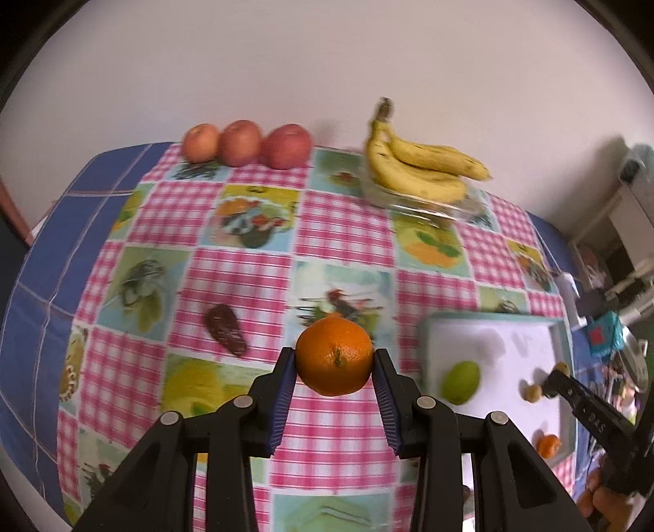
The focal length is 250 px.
Operator: Taking the small orange at <332, 350> as the reference point, is the green fruit at <460, 385> to the right or to the left in the picture?
Robot: right
Operator: depth relative to the camera, the green fruit at <460, 385> vs the small orange at <332, 350>: farther or closer?
Robot: farther
Operator: To end up at the white tray at <516, 350>, should the small orange at <332, 350> be nudged left or right?
Robot: right
Operator: Compared with 7cm, is the small orange at <332, 350> wider?
Robot: no
Operator: To get to the white tray at <516, 350>, which way along the depth axis does the small orange at <332, 350> move, closer to the camera or farther from it?
Robot: farther
